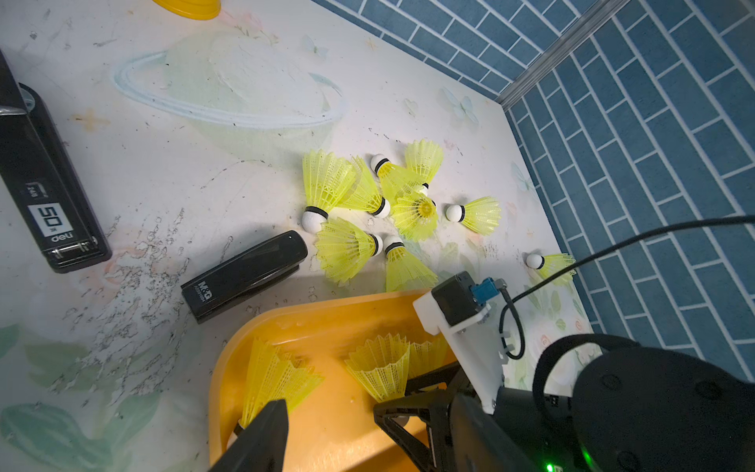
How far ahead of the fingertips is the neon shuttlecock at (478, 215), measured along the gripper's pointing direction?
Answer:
0.351 meters
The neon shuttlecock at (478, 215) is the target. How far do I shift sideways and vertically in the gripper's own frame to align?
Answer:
0.180 meters right and 0.057 meters down
